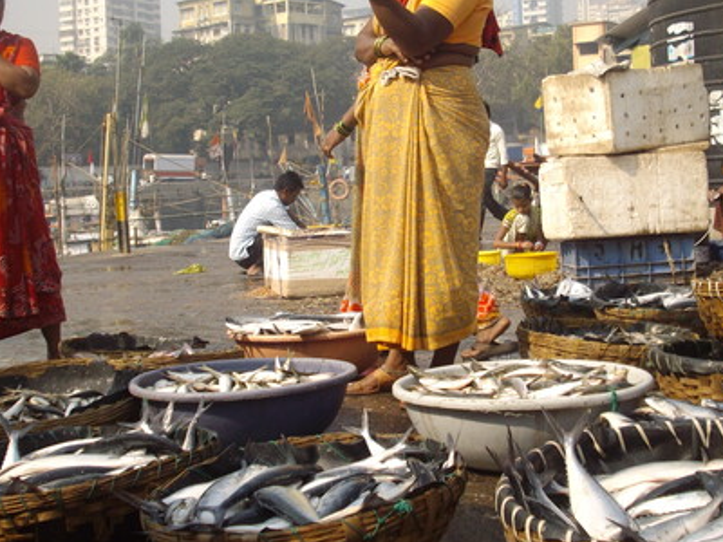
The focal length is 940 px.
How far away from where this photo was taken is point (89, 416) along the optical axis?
3.56 meters

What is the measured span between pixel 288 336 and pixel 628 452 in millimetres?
2356

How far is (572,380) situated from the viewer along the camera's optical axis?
3.41m

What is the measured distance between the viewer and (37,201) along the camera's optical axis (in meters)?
5.64

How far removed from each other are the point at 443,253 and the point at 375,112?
77 cm

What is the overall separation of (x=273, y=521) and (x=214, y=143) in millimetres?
62437

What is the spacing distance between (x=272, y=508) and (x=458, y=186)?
88.9 inches

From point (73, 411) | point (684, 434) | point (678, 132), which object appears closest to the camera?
point (684, 434)

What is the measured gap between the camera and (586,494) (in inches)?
80.6

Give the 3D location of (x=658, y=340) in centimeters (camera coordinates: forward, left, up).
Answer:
(441, -140, -33)

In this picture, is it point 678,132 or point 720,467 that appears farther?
point 678,132

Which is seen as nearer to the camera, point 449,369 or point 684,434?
point 684,434

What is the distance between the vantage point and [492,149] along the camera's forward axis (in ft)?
43.2

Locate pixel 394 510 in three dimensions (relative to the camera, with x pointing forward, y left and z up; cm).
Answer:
(231, -8, -58)

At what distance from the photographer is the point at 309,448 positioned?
9.55 ft

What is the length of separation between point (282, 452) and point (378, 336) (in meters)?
1.56

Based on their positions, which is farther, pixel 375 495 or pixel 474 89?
pixel 474 89

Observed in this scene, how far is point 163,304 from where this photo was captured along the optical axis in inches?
385

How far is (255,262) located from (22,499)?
31.2 ft

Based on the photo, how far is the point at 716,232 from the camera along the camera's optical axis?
37.7ft

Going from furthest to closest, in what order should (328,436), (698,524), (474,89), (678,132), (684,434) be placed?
(678,132)
(474,89)
(328,436)
(684,434)
(698,524)

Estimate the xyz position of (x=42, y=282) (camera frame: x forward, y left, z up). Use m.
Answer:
(5.58, 1.86, -0.07)

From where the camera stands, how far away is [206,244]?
73.8ft
